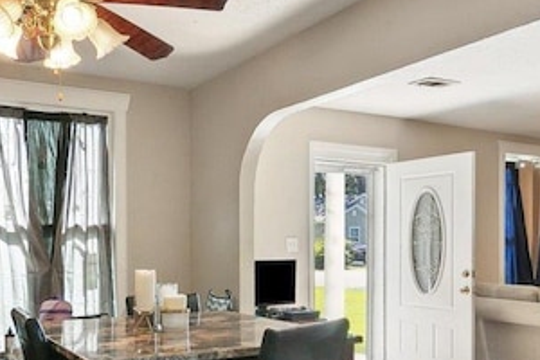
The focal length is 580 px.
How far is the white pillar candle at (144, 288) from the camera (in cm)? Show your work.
Endpoints: (145, 268), (145, 313)
True span: about 19.0 cm
Span in the image = 313 - 268 = 45 px
Depth = focal length * true span / span in the image = 580 * 19.0 / 45 = 244.9 cm
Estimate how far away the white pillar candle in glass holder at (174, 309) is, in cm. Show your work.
Endpoints: (172, 283), (175, 329)
True span: about 19.0 cm
Span in the image = sqrt((175 - 172)^2 + (329 - 283)^2) = 46 px
Depth = focal length * true span / span in the image = 580 * 19.0 / 46 = 239.6 cm
